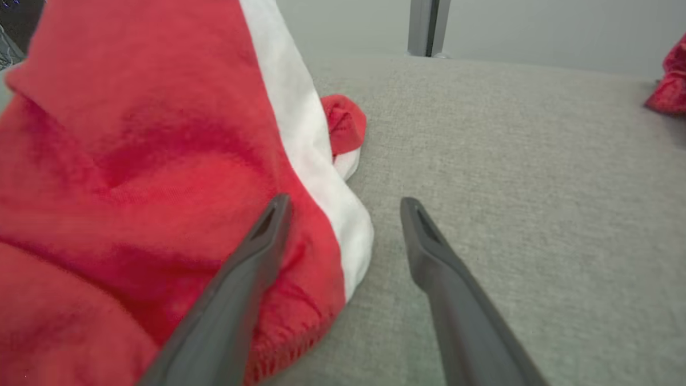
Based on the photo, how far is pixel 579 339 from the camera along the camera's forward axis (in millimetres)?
91

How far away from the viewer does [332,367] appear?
0.093 meters

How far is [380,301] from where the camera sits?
10.5cm

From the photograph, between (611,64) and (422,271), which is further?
(611,64)

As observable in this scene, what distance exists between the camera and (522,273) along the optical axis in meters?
0.107

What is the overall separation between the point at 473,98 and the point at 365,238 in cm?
14.8

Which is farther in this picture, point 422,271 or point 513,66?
point 513,66

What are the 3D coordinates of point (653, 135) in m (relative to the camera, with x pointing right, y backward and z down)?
(0.188, -0.157, -0.035)

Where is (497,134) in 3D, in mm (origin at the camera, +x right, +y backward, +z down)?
(92, -165, -35)

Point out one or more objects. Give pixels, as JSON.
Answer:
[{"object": "garment", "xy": [132, 157]}]

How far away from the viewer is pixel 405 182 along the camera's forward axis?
0.142 meters

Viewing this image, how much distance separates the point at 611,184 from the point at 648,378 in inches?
3.48

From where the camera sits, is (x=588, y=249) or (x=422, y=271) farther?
(x=588, y=249)

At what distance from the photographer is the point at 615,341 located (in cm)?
8.9

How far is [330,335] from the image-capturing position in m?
0.099

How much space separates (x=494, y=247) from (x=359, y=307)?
61mm

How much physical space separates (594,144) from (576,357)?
0.410ft

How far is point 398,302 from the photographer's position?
104mm
